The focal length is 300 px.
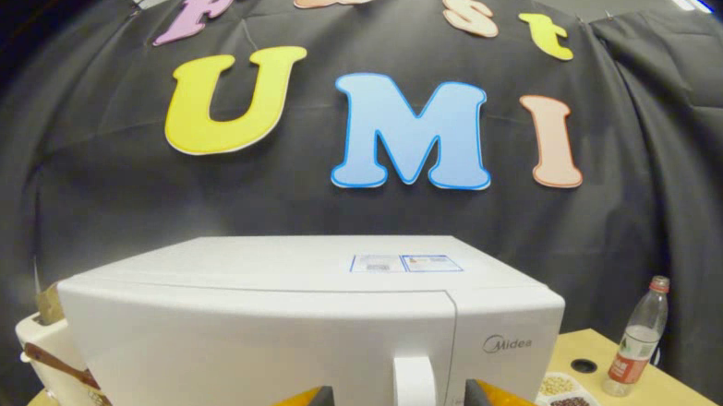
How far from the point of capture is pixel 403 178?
65.1cm

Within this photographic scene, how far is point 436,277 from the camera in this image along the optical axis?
19.8 cm

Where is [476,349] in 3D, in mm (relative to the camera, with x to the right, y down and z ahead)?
(67, 97, 144)

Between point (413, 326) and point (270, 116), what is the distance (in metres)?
0.605

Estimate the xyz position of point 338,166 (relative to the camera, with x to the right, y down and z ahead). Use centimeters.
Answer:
(-5.1, -9.0, 63.5)

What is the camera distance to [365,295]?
6.47 inches

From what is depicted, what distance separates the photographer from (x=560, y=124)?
27.04 inches

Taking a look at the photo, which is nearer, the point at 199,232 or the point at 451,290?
the point at 451,290

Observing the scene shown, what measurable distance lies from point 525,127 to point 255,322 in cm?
78.9

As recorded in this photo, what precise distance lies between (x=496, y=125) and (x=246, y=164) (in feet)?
1.961

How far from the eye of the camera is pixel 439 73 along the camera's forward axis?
679 millimetres

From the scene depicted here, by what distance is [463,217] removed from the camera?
65.4 cm

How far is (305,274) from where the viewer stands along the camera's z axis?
211mm

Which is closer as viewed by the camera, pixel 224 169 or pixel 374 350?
pixel 374 350

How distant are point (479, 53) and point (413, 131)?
1.214 feet

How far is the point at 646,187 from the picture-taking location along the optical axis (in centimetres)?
62.5

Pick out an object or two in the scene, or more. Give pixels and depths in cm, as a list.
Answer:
- bottle (636, 340): 24.8 cm

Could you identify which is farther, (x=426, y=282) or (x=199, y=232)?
(x=199, y=232)
